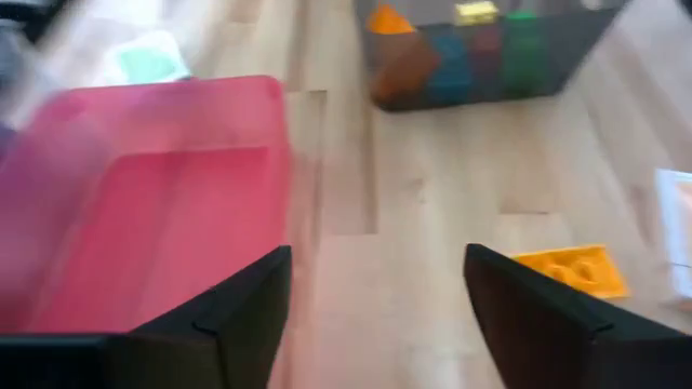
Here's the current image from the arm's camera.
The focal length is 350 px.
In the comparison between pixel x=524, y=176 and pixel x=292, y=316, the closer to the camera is pixel x=292, y=316.
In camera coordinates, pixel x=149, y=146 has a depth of 306 millimetres.
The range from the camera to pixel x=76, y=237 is 271 millimetres.
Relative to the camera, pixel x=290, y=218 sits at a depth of 265 millimetres.
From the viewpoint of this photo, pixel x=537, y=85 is 295 millimetres away.
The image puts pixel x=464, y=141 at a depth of 288 millimetres.
